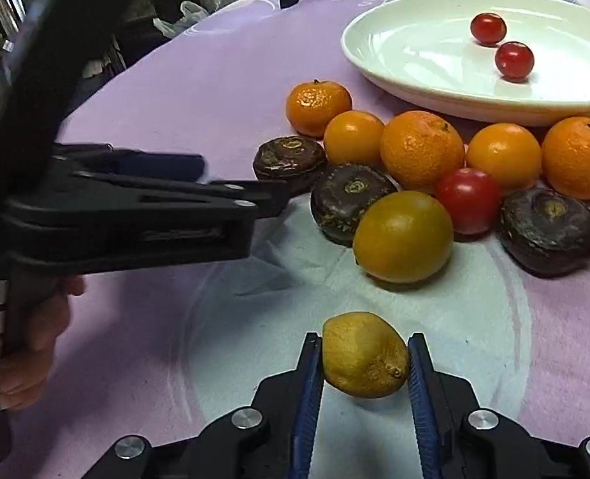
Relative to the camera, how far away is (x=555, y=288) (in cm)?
13.6

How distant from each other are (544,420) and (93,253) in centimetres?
15.9

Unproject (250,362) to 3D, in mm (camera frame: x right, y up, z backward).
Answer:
(-20, -52, -161)

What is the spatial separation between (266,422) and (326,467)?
0.067 m

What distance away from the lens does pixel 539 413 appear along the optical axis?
0.109 meters

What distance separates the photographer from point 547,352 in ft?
0.400

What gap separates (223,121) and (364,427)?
0.253 m

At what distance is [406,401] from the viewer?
0.430ft

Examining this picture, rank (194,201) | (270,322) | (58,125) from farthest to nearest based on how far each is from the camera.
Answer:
(270,322) > (194,201) > (58,125)

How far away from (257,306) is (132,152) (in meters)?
0.113

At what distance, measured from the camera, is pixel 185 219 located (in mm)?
123

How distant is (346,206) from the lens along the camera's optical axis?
0.180 m

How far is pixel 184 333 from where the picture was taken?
182 millimetres

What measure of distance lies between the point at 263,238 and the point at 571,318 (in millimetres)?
153

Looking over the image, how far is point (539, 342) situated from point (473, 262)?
4.7cm

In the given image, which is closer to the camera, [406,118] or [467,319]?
[467,319]

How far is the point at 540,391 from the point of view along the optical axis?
114mm

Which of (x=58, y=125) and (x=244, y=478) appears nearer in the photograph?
(x=244, y=478)

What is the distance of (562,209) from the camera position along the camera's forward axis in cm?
13.8

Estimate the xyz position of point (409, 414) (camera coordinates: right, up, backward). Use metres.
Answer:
(0.039, -0.064, -0.128)

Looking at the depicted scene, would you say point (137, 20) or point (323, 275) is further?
point (137, 20)

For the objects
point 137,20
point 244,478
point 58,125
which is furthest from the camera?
point 137,20

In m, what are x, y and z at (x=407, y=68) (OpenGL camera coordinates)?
(0.082, 0.133, -0.274)
